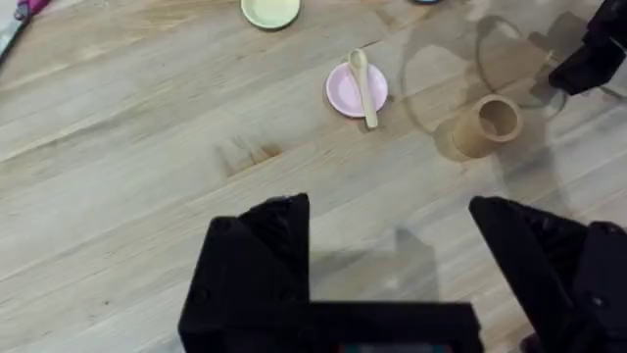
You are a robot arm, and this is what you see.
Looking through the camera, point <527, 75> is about forty-eight centimetres away.
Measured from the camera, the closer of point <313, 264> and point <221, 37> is point <313, 264>.
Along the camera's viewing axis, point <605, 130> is forty-seven centimetres out.
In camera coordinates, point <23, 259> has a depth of forty-one centimetres.
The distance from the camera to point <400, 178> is forty-four centimetres.
